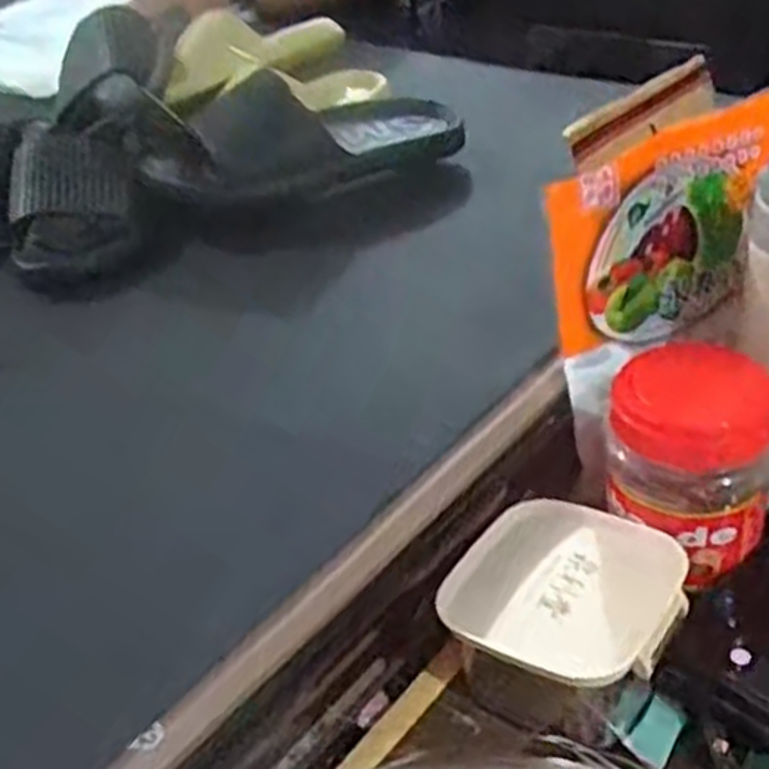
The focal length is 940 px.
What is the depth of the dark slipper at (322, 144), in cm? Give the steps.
Edges: (139, 164), (465, 136)
True size across the line of sight ~ 27.4 cm
Apparent size = sqrt((465 - 139)**2 + (164 - 136)**2) = 327 px
Depth = focal length * true size / apparent size = 940 * 27.4 / 327 = 78.8 cm
